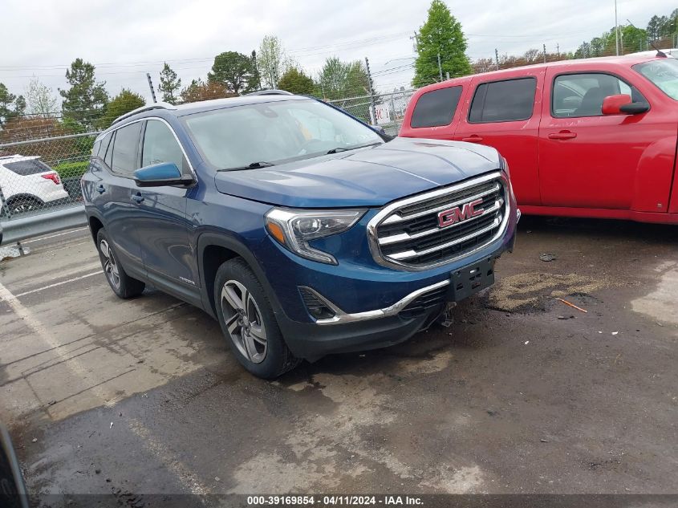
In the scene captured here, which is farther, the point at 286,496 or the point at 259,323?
the point at 259,323

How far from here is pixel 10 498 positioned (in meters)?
1.56

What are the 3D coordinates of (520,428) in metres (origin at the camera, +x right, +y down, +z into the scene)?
(0.92, 0.89, 2.97)

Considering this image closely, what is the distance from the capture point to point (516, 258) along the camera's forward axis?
5.80 m

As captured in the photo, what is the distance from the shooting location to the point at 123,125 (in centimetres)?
550

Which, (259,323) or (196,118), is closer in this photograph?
(259,323)

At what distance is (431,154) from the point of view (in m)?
3.87

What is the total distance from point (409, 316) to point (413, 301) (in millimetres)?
117

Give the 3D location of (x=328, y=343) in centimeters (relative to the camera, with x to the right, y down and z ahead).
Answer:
(-6, 51, 332)

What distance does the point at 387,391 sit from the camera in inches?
139

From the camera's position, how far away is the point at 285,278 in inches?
129

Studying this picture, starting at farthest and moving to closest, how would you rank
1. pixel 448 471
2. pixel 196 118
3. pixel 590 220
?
pixel 590 220 → pixel 196 118 → pixel 448 471

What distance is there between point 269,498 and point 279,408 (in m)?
0.83

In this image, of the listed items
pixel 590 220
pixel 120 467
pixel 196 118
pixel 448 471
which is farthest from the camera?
pixel 590 220

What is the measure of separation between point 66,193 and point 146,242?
9.09 metres

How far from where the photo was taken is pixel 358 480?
2.76m

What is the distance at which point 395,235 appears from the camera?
3281 millimetres

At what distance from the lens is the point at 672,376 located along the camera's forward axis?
3258mm

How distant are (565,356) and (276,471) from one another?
1925mm

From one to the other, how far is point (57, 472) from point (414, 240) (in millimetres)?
2385

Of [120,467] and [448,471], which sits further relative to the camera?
[120,467]

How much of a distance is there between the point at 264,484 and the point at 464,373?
4.67ft

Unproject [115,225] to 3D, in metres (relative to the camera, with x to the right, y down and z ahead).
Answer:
(-2.12, -0.27, 5.54)
